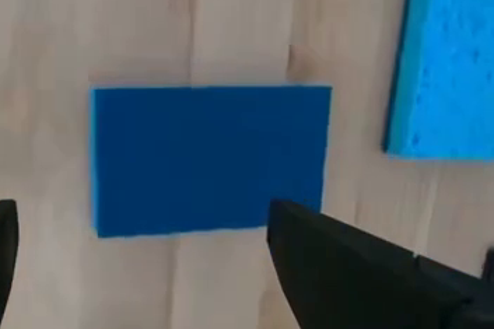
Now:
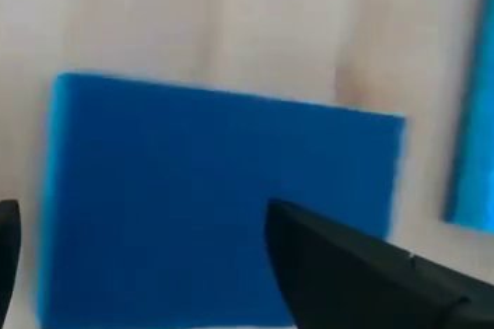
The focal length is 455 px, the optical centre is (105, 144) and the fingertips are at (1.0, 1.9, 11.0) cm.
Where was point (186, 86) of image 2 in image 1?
[175, 86]
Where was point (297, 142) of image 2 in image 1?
[253, 112]
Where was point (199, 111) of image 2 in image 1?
[182, 101]
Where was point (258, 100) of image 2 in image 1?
[222, 88]
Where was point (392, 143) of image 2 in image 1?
[324, 105]
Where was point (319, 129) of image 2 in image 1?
[269, 102]
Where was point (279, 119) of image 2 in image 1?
[239, 99]
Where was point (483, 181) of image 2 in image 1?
[404, 123]
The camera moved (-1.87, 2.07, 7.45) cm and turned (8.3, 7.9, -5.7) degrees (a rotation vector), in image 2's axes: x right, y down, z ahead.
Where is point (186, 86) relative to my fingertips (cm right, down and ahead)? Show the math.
Same point in image 1: (175, 86)
Lens distortion: small
With the camera's turn undone = (175, 86) rotated by (-8.3, -7.9, 5.7) degrees = (113, 157)
Parallax in x = 113 − 186 = -73 px
Pixels from centre = 113 − 105 = 8 px
Depth = (focal length × move right − pixels from centre × move ahead) ÷ parallax = (455 × (-1.87) − 8 × 7.45) ÷ (-73) = (-850.85 − 59.6) ÷ (-73) = -910.45 ÷ (-73) = 12.5 cm
Right of the camera = (x − centre x) × depth ÷ focal length = (186 − 105) × 12.5 ÷ 455 = 2.2 cm
Down from the camera = (y − centre y) × depth ÷ focal length = (86 − 144) × 12.5 ÷ 455 = -1.6 cm
From the fingertips = (right, down, depth) − fingertips = (2.2, -1.6, 12.5) − (1.0, 1.9, 11.0) = (1.2, -3.5, 1.5) cm
Between the fingers? no
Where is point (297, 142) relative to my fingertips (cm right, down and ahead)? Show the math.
Same point in image 1: (253, 112)
Lens distortion: small
With the camera's turn undone = (253, 112) rotated by (-8.3, -7.9, 5.7) degrees = (186, 189)
Parallax in x = 186 − 297 = -111 px
Pixels from centre = 186 − 105 = 81 px
Depth = (focal length × move right − pixels from centre × move ahead) ÷ parallax = (455 × (-1.87) − 81 × 7.45) ÷ (-111) = (-850.85 − 603.45) ÷ (-111) = -1454.3 ÷ (-111) = 13.1 cm
Right of the camera = (x − centre x) × depth ÷ focal length = (297 − 105) × 13.1 ÷ 455 = 5.5 cm
Down from the camera = (y − centre y) × depth ÷ focal length = (142 − 144) × 13.1 ÷ 455 = -0.1 cm
From the fingertips = (right, down, depth) − fingertips = (5.5, -0.1, 13.1) − (1.0, 1.9, 11.0) = (4.5, -2.0, 2.1) cm
Between the fingers? no
